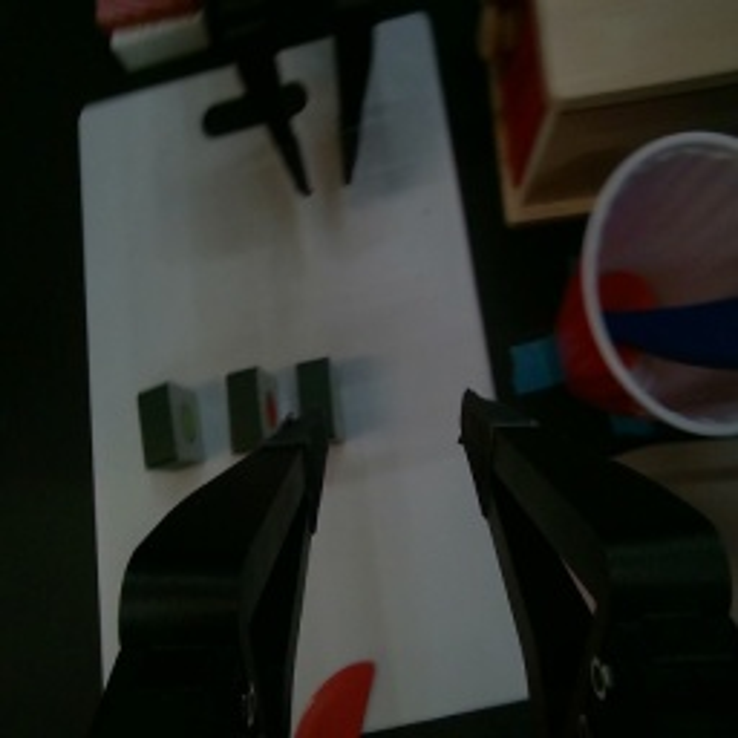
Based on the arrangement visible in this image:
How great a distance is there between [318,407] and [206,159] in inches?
6.95

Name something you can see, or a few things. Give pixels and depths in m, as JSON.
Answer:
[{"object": "blue knife", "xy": [696, 335], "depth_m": 0.204}]

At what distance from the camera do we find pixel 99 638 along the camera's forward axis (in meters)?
0.290

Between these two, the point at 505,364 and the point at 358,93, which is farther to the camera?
the point at 505,364

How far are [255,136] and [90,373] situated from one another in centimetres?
17.4

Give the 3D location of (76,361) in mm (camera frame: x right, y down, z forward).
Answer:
(-211, -5, 320)

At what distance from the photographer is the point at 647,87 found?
20.8 cm

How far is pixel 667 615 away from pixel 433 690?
228 mm

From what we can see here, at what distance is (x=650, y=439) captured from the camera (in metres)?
0.278

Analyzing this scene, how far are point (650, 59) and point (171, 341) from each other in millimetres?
306

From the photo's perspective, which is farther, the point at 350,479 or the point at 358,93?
the point at 350,479

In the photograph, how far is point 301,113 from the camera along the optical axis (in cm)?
33.2

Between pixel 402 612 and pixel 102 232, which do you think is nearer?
pixel 402 612

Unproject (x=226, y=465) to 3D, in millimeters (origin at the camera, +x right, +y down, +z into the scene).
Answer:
(-96, 47, 299)

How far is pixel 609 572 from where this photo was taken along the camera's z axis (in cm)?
7.1

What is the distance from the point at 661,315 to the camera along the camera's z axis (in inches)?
8.69

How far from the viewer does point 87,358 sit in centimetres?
31.9

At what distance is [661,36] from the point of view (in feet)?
0.689
